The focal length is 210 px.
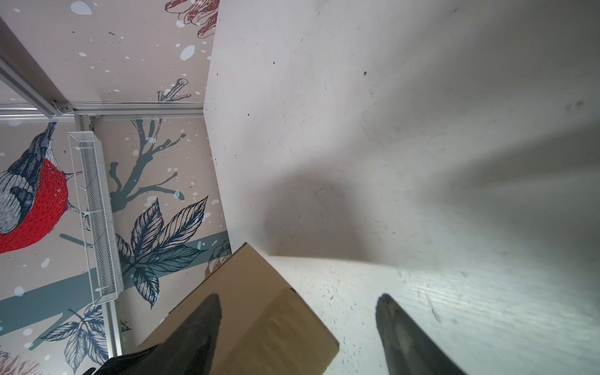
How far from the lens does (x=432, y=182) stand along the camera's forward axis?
12.5 centimetres

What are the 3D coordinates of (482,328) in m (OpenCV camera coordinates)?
(0.100, 0.074, 0.115)

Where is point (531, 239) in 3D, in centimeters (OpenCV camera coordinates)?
(10.3, 2.3, 9.3)

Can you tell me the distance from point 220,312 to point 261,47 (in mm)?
299

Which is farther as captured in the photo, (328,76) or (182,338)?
(328,76)

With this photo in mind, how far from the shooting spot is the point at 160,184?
75.2 centimetres

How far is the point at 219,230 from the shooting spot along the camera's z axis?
81.7cm

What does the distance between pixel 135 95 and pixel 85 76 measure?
0.12 meters

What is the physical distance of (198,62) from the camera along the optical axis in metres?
0.62

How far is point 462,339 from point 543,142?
0.360 feet

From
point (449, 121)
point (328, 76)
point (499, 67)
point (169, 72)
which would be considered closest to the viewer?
point (499, 67)

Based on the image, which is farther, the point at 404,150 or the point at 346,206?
the point at 346,206

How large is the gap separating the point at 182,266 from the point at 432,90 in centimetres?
85.7

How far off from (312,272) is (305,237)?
0.04 m

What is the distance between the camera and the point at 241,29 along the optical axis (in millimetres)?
340

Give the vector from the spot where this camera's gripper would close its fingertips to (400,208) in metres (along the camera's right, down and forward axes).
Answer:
(0.071, -0.035, 0.052)

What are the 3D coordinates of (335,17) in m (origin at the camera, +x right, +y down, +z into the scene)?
(0.029, -0.125, 0.168)

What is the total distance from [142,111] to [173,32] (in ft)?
1.14

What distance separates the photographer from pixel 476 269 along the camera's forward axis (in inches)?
4.45

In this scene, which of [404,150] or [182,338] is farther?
[404,150]

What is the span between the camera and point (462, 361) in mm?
127

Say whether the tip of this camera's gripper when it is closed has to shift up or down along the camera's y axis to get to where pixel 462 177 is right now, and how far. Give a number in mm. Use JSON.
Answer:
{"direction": "up", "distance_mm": 54}

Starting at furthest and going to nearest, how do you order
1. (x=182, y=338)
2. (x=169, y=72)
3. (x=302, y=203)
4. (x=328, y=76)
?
(x=169, y=72), (x=302, y=203), (x=328, y=76), (x=182, y=338)

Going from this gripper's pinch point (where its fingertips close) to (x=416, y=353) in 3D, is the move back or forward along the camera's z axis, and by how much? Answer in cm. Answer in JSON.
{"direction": "back", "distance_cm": 3.0}

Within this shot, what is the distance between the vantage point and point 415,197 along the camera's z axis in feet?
0.45

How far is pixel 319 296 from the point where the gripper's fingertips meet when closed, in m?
0.19

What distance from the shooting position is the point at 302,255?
28.6 centimetres
